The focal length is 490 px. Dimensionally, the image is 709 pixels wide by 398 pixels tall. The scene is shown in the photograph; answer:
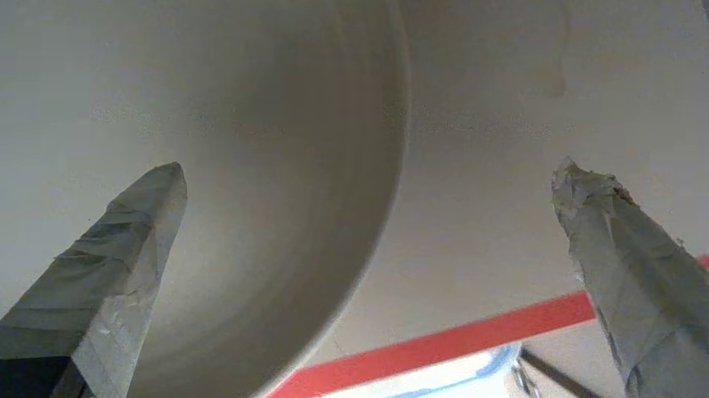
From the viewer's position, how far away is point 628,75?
0.168 m

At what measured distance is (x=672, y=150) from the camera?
163 millimetres

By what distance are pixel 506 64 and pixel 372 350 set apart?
0.345 feet

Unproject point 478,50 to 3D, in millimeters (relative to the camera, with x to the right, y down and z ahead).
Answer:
(42, -51, 170)

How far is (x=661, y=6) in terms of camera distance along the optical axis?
0.549ft

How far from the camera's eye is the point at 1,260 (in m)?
0.157

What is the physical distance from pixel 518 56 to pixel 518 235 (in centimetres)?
6.1

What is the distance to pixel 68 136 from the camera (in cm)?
16.7

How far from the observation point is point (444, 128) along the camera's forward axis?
0.168 m

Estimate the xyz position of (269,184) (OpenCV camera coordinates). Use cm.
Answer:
(-2.8, -0.5, 16.4)

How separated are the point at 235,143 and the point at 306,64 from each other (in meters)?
0.036

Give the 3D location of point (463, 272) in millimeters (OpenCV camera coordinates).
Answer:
(35, 24, 160)

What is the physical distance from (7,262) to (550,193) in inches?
7.15

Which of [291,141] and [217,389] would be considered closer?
[217,389]

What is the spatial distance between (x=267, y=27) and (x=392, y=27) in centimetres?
4.8

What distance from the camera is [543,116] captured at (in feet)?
0.548

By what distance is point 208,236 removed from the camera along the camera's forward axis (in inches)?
6.35

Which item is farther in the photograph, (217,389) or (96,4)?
(96,4)

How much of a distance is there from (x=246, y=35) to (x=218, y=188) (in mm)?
54

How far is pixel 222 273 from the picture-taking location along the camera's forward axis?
15.8 centimetres

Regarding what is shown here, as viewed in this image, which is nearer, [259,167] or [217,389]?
[217,389]
